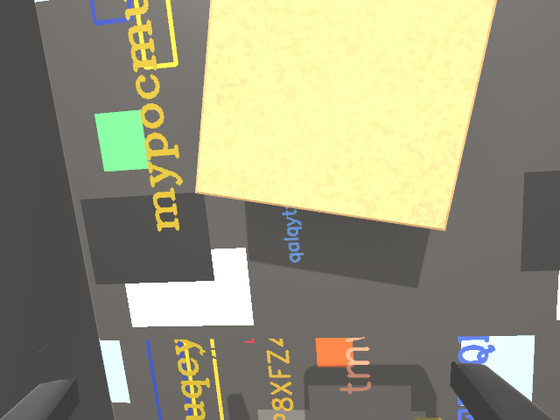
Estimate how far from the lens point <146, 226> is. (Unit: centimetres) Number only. 21.4
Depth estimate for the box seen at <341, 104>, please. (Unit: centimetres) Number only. 12.4
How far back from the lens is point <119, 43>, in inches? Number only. 7.7
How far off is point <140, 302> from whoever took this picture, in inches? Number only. 8.8
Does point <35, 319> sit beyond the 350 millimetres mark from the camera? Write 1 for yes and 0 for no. 0
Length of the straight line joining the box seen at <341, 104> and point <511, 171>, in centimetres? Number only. 10.2
